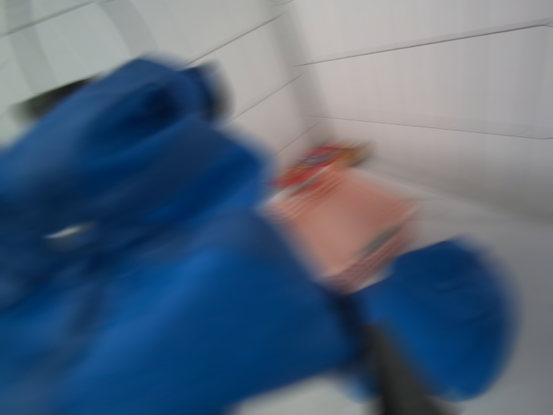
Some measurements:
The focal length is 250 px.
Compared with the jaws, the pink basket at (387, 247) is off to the right.
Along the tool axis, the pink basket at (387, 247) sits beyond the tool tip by 32.9 centimeters.
